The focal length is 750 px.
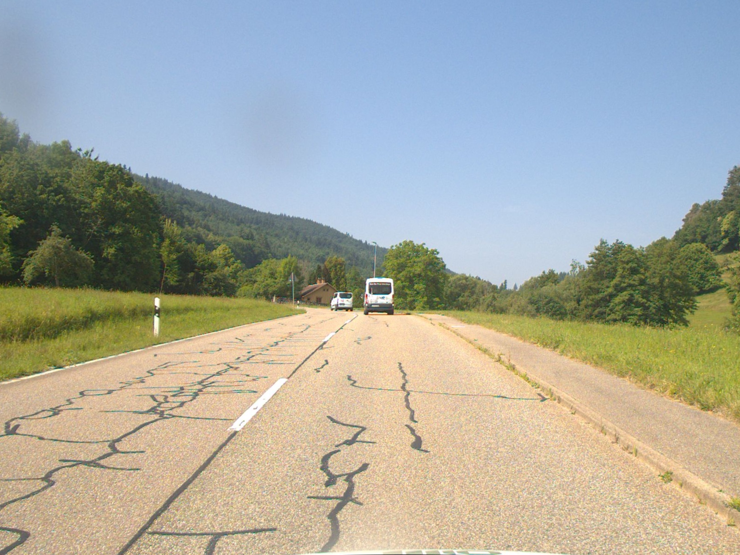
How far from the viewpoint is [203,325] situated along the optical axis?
2617 centimetres

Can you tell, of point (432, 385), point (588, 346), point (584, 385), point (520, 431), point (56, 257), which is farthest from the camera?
point (56, 257)

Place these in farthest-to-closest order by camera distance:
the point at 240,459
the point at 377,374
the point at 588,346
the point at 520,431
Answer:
the point at 588,346, the point at 377,374, the point at 520,431, the point at 240,459

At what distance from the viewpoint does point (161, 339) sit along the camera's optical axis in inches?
759

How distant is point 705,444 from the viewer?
21.6 feet

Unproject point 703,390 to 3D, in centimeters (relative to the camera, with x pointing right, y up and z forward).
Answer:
(403, -130, 886)

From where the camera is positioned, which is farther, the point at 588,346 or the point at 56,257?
the point at 56,257

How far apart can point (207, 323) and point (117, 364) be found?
14.2 m

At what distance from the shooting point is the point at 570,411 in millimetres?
8702

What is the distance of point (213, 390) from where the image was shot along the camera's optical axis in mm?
10262

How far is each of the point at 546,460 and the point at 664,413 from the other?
7.94ft

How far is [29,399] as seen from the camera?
31.1ft

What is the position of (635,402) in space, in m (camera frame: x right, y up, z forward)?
(3.18, -1.43, 8.81)

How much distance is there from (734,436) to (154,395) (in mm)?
6900

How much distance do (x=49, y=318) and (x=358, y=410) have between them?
35.3 ft

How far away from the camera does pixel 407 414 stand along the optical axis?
8492 mm

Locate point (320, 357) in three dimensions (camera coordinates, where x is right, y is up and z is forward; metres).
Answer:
(-0.99, -1.51, 14.96)

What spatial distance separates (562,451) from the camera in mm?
6754

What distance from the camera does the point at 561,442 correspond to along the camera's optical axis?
7096mm

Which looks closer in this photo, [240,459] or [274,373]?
[240,459]

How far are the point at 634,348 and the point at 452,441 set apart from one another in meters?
7.97

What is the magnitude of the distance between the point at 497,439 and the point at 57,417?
4747 mm

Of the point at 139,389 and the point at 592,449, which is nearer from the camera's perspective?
the point at 592,449
